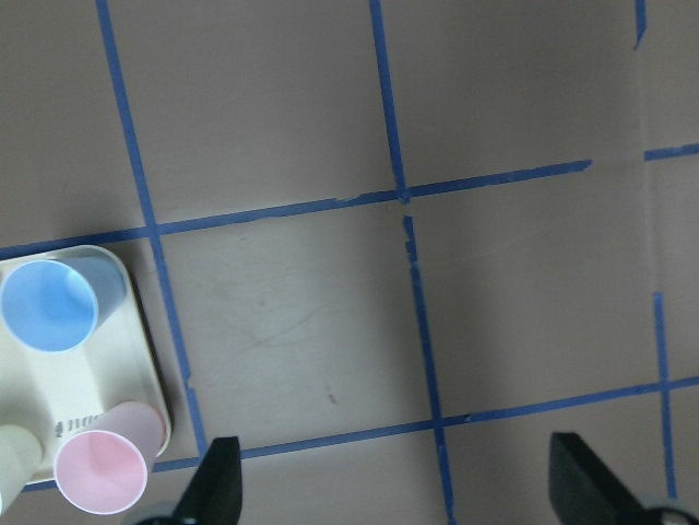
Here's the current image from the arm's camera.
Give the depth of the surface at x=541, y=431 relative to the camera.
=> 0.530 m.
Work out how far the surface at x=81, y=256 is from the camera's viewpoint.
=> 0.477 m.
how far away is the surface at x=306, y=78 from the surface at x=576, y=155
=> 0.266 m.
What is the distance between the surface at x=149, y=34 and the surface at x=81, y=256, measured point to point?
=> 0.213 m.
What's the camera depth reading for the surface at x=149, y=34?
=> 0.452 m.
Can you tell how far the surface at x=576, y=155 is from the camera?
=> 0.486 m.
depth from camera for the surface at x=306, y=78
=> 0.464 m.
Checking: how far is the surface at x=144, y=106 from the surface at x=541, y=431?
=> 0.506 m.
